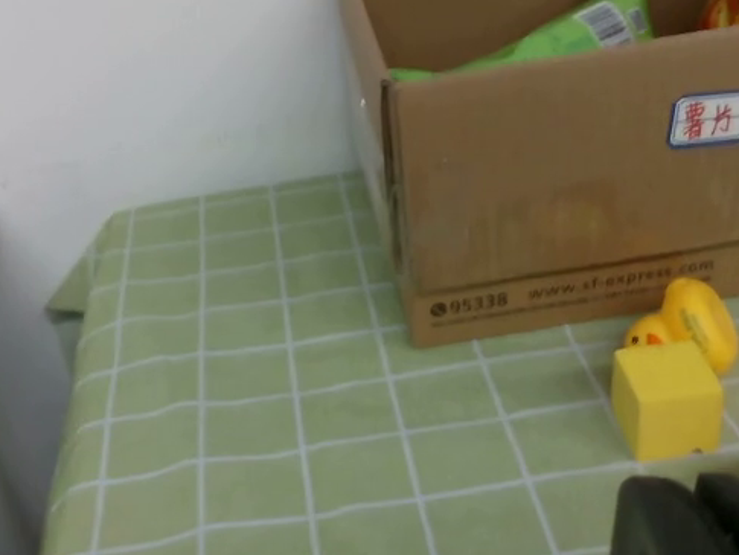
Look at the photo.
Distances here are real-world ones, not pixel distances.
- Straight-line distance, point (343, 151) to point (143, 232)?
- about 15.3cm
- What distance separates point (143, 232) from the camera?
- about 62.6cm
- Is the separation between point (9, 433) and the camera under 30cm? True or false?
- false
